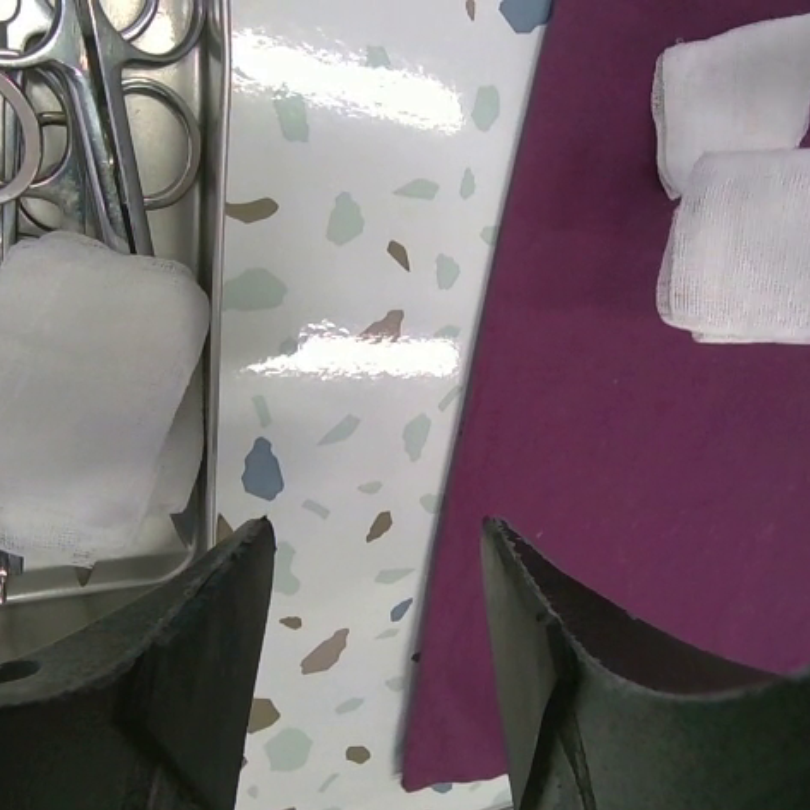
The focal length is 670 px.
right shift needed to reach the scissors at <83, 47>?
(A) Yes
(B) No
=> B
how far do the fingers have to go forward to get to the scissors at <83, 47>
(A) 7 cm
(B) 4 cm
=> A
